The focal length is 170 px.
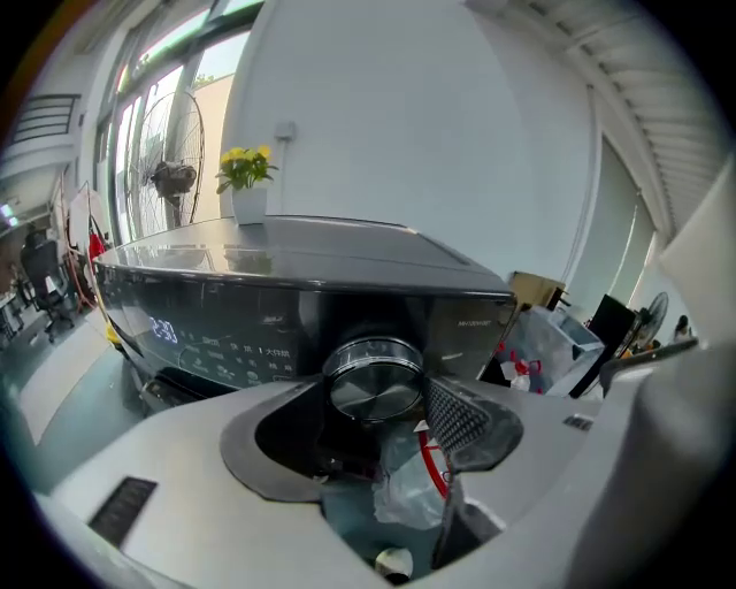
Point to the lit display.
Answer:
[162,333]

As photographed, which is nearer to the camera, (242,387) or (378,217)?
(242,387)

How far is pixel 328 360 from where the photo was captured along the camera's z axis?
0.097m

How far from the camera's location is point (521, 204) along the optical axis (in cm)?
72.2

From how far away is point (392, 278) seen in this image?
0.325 ft

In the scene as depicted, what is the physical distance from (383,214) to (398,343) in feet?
2.570

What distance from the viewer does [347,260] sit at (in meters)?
0.120

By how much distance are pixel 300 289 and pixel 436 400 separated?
103 millimetres

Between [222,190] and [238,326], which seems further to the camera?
[222,190]

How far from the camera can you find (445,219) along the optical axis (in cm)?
78.4

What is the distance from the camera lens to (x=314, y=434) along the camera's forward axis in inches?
3.51

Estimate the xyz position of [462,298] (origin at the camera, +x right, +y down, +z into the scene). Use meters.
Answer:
(0.055, 0.004, 0.097)

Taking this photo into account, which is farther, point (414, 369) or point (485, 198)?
point (485, 198)

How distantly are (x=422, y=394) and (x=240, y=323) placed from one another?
0.126 m

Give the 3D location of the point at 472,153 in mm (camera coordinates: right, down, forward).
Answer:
(483, -667, 629)

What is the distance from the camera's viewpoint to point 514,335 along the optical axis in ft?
3.353

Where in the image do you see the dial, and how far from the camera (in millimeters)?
[374, 385], 103 millimeters

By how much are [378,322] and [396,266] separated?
1.89 inches

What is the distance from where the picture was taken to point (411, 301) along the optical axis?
9.3cm
